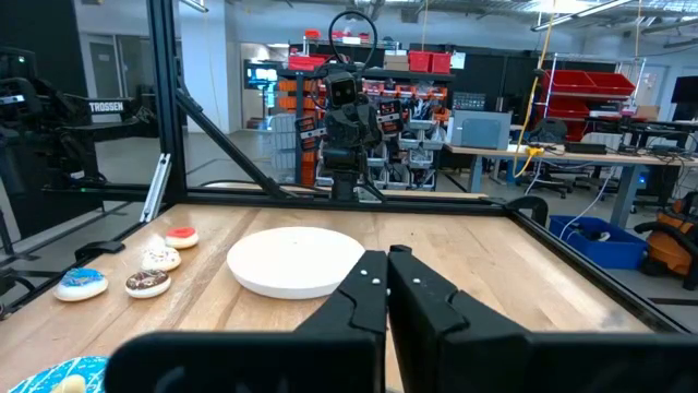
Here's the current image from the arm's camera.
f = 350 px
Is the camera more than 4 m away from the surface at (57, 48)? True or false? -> false
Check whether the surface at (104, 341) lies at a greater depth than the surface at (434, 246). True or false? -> false
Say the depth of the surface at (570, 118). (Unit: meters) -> 3.18
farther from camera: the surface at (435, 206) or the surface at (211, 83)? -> surface at (211, 83)
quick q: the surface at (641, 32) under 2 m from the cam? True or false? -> false
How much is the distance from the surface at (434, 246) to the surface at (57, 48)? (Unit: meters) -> 2.41
